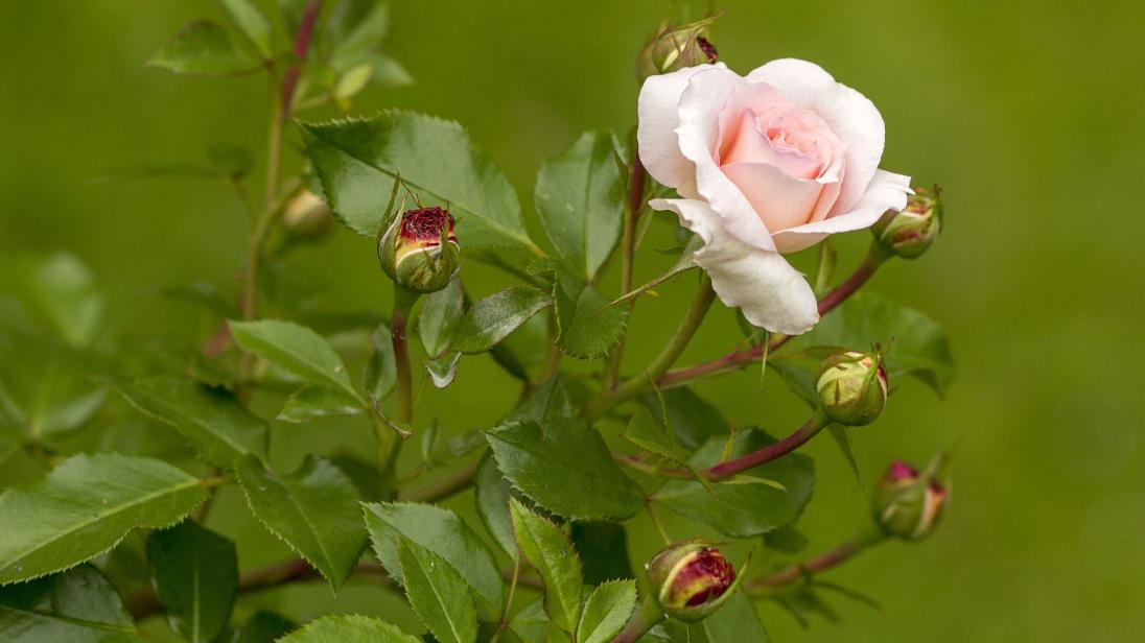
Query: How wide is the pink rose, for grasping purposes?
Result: 66 mm
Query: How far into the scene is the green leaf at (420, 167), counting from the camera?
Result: 525 mm
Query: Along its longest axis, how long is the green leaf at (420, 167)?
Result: 70 mm
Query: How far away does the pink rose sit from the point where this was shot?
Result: 461 mm
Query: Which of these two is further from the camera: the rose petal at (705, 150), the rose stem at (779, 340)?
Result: The rose stem
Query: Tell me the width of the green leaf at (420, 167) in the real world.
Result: 35 mm
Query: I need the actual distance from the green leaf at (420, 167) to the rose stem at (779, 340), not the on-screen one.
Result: 113 mm
